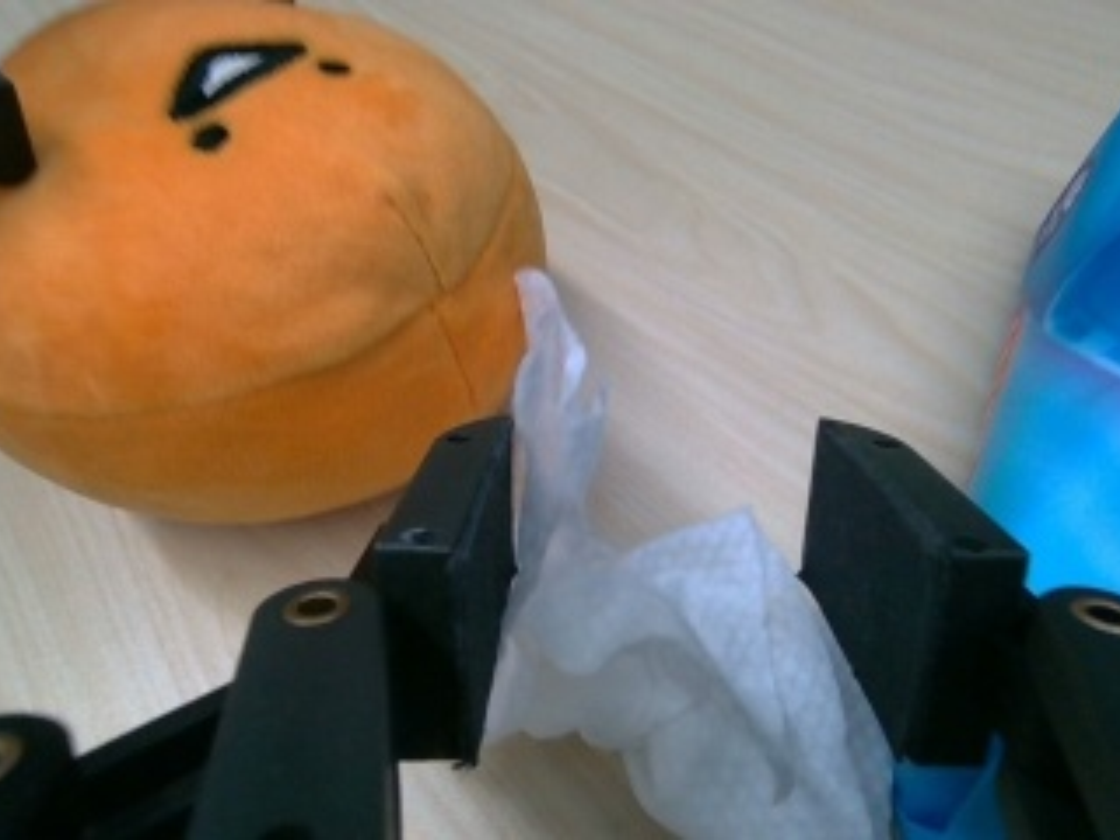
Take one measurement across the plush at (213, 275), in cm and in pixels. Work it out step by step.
Real size ≈ 10.8 cm
Opposite edges: (36, 467), (424, 49)
Size in the image = √((424 - 36)² + (467 - 49)²) = 570 px
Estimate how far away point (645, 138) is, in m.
0.288
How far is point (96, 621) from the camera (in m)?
0.177
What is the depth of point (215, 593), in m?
0.180
